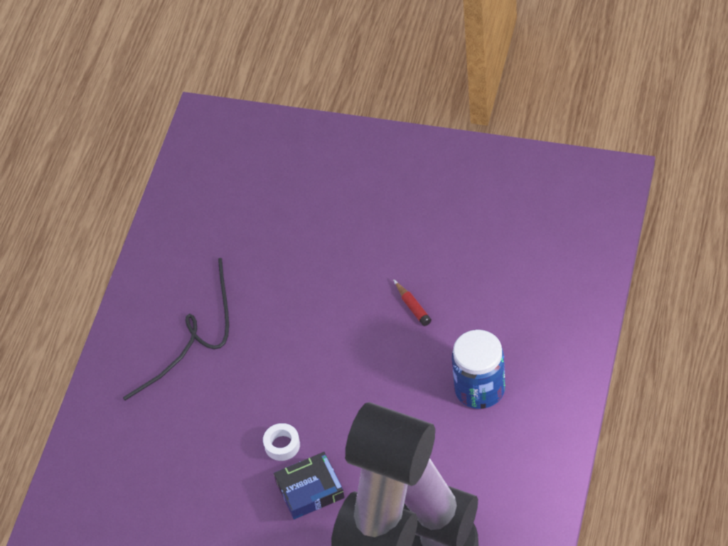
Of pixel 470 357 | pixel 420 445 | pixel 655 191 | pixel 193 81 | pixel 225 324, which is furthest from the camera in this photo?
pixel 193 81

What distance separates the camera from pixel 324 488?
2721 mm

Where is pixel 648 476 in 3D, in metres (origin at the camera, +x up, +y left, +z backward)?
(-0.395, -0.553, -3.717)

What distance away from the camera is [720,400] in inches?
149.68

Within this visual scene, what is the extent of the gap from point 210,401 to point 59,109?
1.709 m

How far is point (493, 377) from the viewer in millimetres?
2743

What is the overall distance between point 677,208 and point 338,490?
1.601 m

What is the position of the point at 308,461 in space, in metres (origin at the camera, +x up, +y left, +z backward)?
(-0.270, 0.079, -2.749)

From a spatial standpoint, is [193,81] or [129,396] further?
[193,81]

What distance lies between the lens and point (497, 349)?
2.735 m

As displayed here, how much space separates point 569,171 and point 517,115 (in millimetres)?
1238

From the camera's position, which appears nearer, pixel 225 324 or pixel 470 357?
pixel 470 357

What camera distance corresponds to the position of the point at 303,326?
2.917 meters

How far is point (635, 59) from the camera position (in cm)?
433.6

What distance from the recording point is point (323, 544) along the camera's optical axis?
270.0 cm

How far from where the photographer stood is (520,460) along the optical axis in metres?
2.751

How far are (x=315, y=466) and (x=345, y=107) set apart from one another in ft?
5.617
